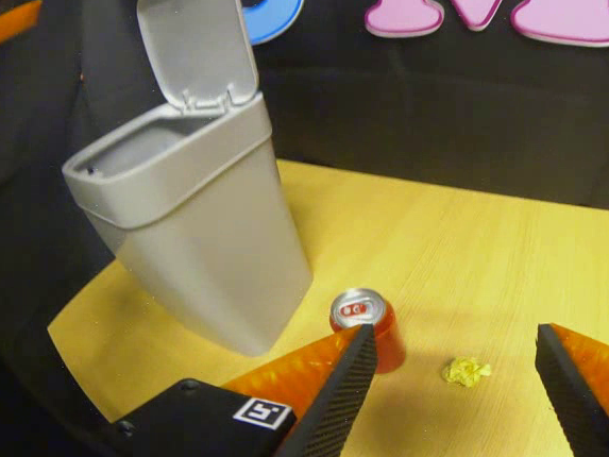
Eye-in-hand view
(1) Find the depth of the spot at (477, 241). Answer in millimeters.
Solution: 482 mm
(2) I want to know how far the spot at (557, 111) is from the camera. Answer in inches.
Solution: 13 in
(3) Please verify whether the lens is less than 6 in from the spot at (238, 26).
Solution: no
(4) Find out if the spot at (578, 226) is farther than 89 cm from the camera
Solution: no
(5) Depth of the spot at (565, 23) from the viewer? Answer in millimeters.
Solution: 238 mm
